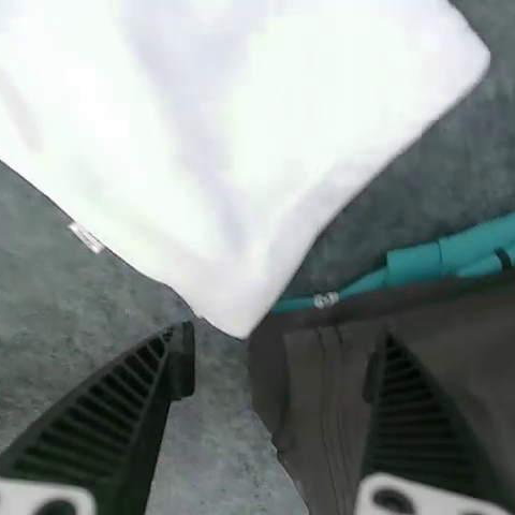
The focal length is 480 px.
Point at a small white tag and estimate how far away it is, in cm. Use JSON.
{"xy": [88, 237], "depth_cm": 19.9}
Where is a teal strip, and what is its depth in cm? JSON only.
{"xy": [473, 252], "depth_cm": 19.6}
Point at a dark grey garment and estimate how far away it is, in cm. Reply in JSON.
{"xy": [430, 323], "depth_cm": 18.2}
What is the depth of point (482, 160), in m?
0.192
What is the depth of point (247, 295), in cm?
19.7
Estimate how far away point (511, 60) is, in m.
0.178
